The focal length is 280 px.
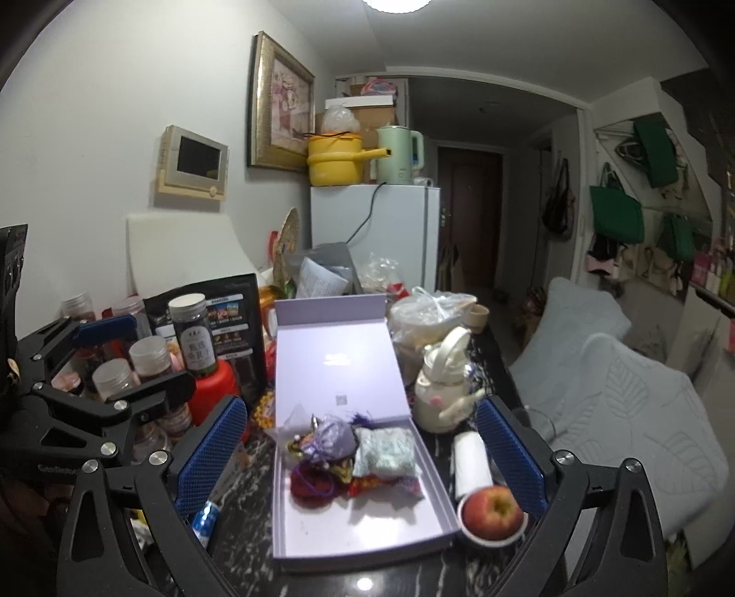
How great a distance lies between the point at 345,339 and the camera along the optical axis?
1.797 ft

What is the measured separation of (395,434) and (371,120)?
123.7cm

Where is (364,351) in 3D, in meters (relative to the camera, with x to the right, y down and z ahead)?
(0.005, 0.071, 0.531)

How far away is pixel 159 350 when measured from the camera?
29.6 centimetres

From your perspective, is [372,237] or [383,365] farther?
[372,237]

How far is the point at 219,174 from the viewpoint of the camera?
0.597 m

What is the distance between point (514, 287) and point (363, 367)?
10.960ft

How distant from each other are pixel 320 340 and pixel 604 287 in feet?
6.481

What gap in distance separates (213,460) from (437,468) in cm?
42.2

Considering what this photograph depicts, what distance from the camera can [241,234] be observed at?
2.556 ft

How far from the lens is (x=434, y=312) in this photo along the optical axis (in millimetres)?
557

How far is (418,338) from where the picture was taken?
0.557 meters

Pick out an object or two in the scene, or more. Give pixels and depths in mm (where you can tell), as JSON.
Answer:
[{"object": "open lilac box", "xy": [359, 524], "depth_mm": 311}, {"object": "white-and-green soft packet", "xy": [386, 453], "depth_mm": 338}, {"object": "cream bottle", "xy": [443, 386], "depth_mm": 432}, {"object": "lilac drawstring sachet", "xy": [333, 436], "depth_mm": 353}, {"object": "red canister", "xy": [216, 395]}, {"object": "white roll", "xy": [469, 464], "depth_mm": 375}]

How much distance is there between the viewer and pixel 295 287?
763 mm

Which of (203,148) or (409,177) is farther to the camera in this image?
(409,177)

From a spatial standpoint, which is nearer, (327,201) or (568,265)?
(327,201)

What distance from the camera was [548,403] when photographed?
67.1 centimetres

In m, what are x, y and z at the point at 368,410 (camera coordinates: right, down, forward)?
(0.011, 0.160, 0.450)
